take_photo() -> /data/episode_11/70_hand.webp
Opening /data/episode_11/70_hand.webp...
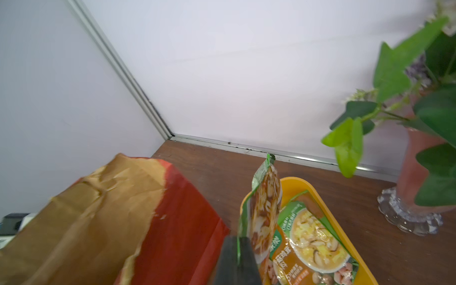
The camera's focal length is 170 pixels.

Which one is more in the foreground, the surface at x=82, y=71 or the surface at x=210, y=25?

The surface at x=210, y=25.

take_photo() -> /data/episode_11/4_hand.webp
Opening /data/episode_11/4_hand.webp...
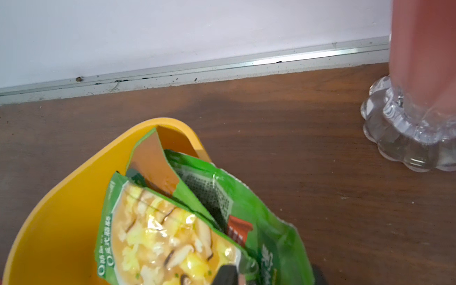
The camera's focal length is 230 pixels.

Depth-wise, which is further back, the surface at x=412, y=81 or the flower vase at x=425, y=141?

The flower vase at x=425, y=141 lies farther out.

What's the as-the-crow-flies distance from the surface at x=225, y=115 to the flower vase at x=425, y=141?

Around 18.5 cm, point to point.

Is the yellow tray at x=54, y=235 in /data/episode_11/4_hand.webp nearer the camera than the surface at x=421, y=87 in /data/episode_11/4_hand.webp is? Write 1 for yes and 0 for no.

0

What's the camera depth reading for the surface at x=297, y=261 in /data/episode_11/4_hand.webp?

It's roughly 7.6 cm from the lens.

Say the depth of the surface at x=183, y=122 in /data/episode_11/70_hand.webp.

I'd estimate 65.5 cm.

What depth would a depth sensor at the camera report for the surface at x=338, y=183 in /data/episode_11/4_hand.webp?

Looks like 18.6 cm.

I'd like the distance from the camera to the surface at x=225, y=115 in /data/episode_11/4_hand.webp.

26.4 cm, roughly.

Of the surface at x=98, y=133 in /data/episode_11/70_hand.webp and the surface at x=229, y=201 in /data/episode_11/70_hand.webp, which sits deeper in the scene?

The surface at x=98, y=133 in /data/episode_11/70_hand.webp is deeper.

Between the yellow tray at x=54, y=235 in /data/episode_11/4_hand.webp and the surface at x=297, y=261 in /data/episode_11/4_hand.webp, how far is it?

Looks like 20.5 cm.

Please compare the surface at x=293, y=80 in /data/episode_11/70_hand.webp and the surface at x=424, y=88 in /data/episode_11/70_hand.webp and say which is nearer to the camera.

I'd say the surface at x=424, y=88 in /data/episode_11/70_hand.webp.

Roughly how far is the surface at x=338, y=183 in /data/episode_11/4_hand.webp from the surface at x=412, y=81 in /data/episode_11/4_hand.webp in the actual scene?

That's roughly 9.1 cm.

